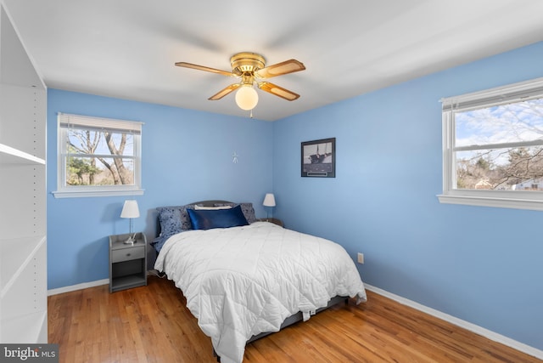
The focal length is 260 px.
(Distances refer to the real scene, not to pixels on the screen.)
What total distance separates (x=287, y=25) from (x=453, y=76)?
1.75 meters

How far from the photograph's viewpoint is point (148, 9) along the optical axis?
162cm

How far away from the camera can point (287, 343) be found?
7.04 ft

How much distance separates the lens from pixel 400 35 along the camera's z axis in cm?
191

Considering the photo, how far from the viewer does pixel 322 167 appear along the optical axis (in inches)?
149

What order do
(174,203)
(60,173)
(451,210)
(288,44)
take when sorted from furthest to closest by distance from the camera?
1. (174,203)
2. (60,173)
3. (451,210)
4. (288,44)

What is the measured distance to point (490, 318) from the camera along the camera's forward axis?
88.7 inches

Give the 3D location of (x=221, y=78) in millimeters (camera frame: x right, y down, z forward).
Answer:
(-516, -1068, 2711)

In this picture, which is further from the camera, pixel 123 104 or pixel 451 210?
pixel 123 104

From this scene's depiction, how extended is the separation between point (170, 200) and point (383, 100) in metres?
3.12

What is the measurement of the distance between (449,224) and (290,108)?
8.22ft

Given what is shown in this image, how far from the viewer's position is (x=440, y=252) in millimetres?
2557

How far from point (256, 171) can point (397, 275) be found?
272 cm

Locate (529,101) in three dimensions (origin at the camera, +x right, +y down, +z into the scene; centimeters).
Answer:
(209, -65, 211)

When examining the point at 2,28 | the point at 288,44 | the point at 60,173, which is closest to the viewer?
the point at 2,28

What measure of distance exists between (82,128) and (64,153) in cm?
36

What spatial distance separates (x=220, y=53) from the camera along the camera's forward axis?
214cm

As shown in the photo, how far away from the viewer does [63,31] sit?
1.85m

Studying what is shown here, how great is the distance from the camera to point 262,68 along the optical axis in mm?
2275

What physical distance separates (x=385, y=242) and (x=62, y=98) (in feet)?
13.6

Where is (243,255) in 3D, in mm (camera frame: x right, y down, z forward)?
(-253, 678, 2393)

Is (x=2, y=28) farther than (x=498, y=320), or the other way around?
(x=498, y=320)

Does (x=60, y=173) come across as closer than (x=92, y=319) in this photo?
No
